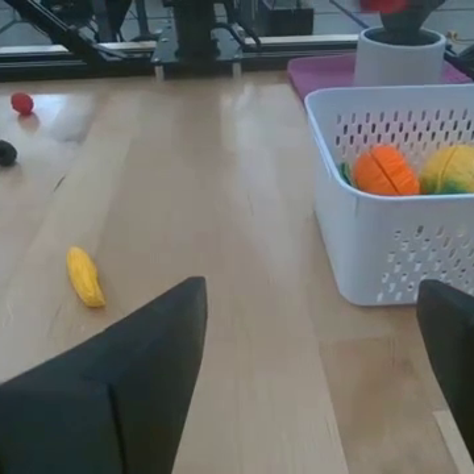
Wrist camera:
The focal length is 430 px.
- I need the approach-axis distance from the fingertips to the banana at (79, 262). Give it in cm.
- 16.3cm
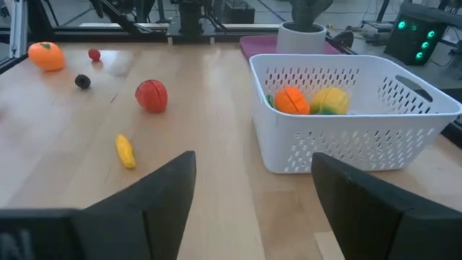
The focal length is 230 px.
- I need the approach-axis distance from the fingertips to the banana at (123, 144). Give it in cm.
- 16.3cm
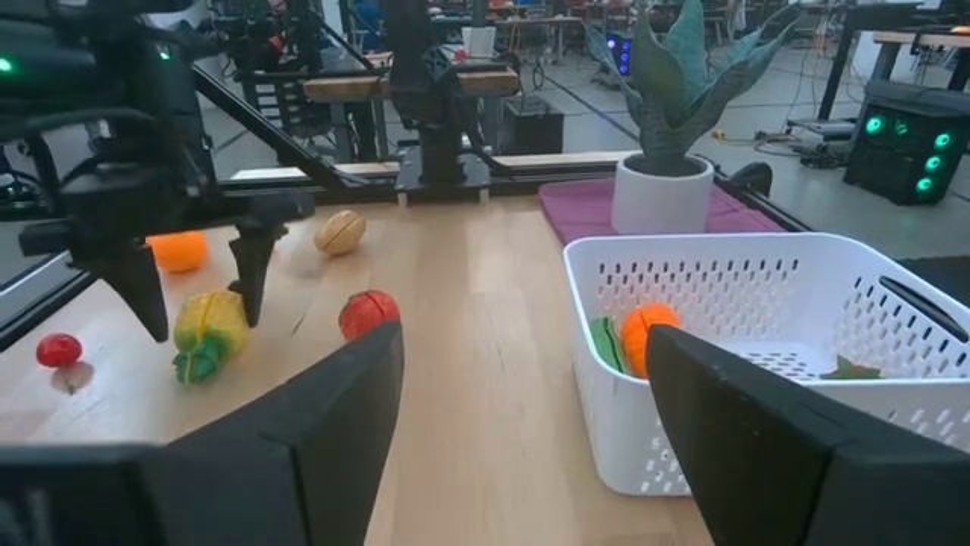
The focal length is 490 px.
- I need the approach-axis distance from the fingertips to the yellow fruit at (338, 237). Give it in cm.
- 39.3cm
